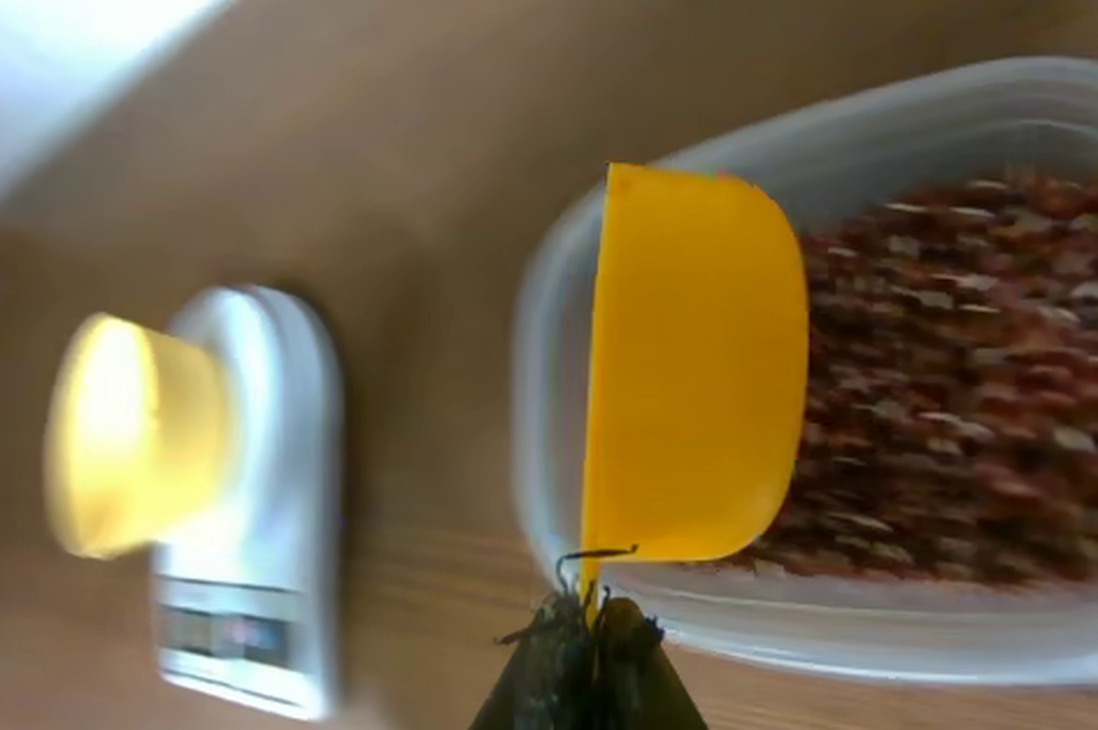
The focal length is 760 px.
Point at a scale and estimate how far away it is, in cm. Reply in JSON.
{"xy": [245, 556], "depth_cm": 39.4}
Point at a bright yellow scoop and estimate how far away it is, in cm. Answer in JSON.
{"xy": [701, 280], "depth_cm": 11.5}
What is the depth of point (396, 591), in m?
0.350
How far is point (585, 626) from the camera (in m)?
0.082
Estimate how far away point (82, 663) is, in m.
0.564
